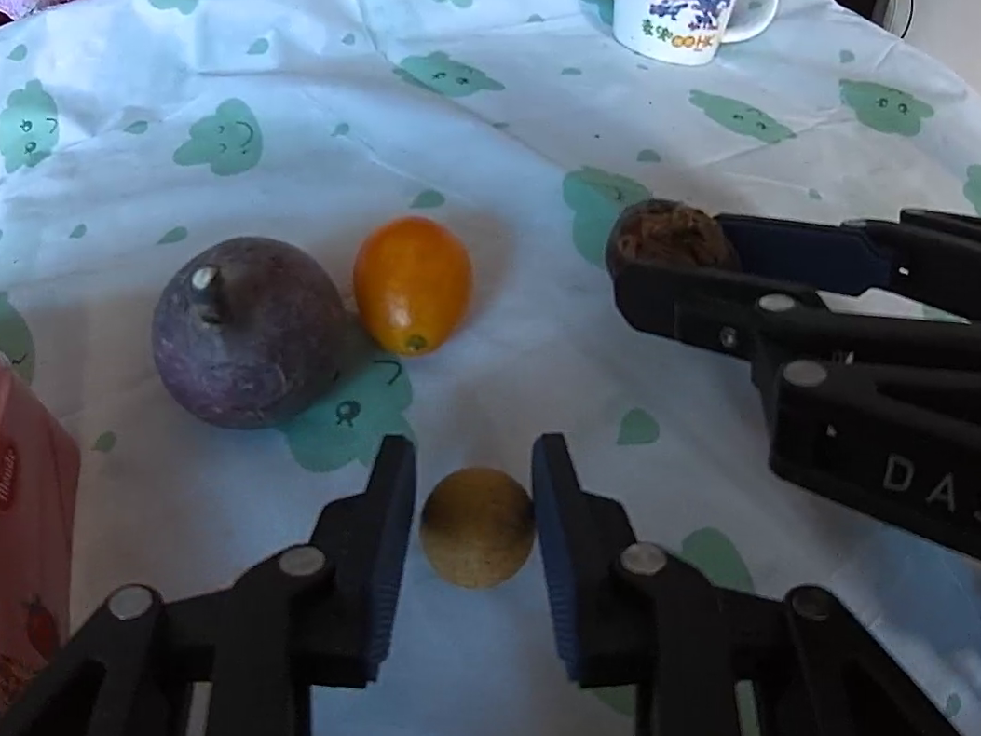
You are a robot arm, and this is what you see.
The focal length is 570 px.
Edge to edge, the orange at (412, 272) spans three centimetres.
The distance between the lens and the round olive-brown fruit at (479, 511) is eleven centimetres.
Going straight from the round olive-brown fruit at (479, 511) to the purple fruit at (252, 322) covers six centimetres.
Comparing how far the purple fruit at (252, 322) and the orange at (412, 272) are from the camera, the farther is the orange.
